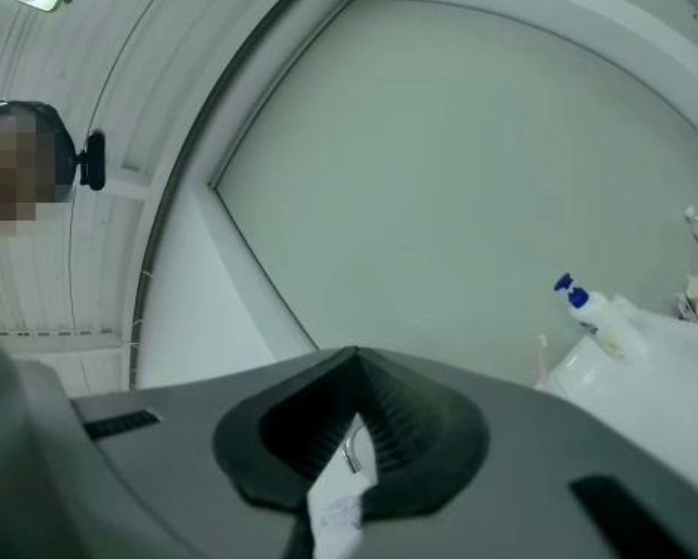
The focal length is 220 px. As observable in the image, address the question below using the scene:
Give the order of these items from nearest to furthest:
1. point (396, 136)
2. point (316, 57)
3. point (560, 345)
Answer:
point (560, 345) → point (396, 136) → point (316, 57)

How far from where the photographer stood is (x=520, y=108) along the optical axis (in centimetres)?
46.2

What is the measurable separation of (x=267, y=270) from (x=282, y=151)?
23.27 inches

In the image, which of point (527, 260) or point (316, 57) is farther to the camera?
point (316, 57)

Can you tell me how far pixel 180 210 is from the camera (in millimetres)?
1227

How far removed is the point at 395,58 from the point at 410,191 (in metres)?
0.627

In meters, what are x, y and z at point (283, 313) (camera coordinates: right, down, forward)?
(-0.277, 0.148, 0.950)

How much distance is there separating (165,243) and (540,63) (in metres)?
2.259

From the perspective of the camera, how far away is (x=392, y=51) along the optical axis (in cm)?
65.9

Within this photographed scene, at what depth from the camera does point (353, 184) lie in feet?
2.566

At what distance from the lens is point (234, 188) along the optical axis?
1.198m

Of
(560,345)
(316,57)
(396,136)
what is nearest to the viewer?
(560,345)

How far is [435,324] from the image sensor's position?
657 millimetres

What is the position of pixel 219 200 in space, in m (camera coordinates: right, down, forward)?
(-0.830, -0.475, 1.271)

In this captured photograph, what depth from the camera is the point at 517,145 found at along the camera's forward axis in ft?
1.601

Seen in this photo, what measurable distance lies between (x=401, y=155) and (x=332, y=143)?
32.3 centimetres

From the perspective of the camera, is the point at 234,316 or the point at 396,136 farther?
the point at 234,316

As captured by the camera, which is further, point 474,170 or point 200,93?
point 200,93

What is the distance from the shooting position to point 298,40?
87.9cm

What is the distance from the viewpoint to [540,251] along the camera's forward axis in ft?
1.606

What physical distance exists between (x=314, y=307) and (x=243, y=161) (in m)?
0.972

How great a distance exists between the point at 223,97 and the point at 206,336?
1.366m

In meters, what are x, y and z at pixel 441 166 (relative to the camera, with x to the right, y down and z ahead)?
(0.291, -0.352, 0.615)
